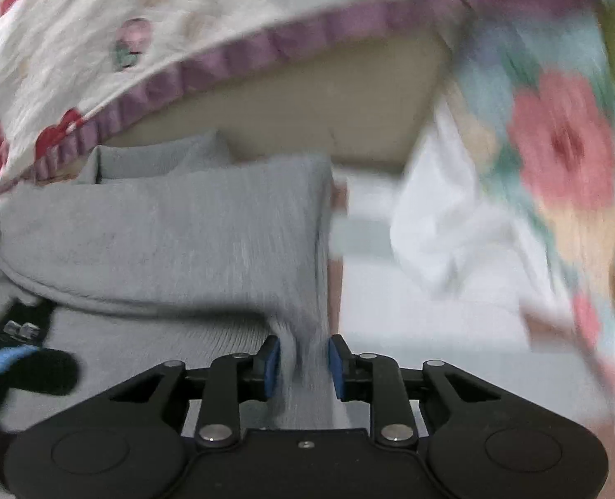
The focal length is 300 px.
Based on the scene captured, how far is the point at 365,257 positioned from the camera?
23.4cm

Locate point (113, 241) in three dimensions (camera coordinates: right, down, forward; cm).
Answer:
(-16.4, -1.0, 22.4)

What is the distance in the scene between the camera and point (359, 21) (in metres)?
0.234

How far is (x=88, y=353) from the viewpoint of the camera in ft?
0.515

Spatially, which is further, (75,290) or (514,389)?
(75,290)

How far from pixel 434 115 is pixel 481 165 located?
0.244ft

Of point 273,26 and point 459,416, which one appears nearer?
point 459,416

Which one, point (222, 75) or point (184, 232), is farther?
point (222, 75)

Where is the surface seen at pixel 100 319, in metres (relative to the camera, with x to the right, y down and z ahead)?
(-0.149, 0.047, 0.180)

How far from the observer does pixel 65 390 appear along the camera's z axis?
131mm

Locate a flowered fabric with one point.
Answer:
[564, 154]

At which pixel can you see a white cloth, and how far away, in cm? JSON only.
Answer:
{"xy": [444, 228], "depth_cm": 24.6}

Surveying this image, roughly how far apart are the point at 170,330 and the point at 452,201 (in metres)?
0.264

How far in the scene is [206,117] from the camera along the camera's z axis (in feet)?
1.153

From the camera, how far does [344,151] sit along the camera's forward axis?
368 millimetres

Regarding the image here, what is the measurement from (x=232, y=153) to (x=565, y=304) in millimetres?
401

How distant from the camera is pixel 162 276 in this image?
0.624 ft

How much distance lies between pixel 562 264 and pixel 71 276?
1.364 ft

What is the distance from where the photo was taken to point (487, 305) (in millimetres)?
192
